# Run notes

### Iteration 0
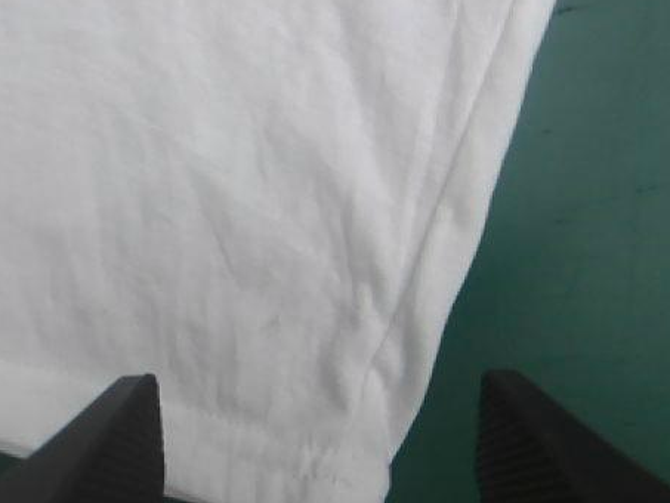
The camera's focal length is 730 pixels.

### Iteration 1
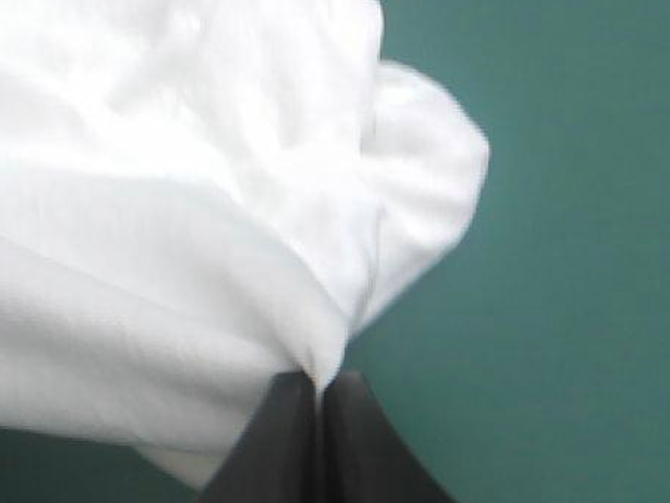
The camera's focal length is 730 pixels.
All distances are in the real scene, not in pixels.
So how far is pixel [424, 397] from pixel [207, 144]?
The real-world distance between pixel [424, 397] and pixel [207, 144] is approximately 4.2 in.

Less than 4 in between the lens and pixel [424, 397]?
No.

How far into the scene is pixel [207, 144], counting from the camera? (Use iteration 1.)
Seen from the camera, pixel [207, 144] lies at a depth of 7.9 in.

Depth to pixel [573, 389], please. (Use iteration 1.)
Relative to the camera, pixel [573, 389] sits at a depth of 9.6 in.

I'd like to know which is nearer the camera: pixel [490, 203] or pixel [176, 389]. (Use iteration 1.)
In the comparison between pixel [490, 203] and pixel [176, 389], the closer to the camera is pixel [176, 389].

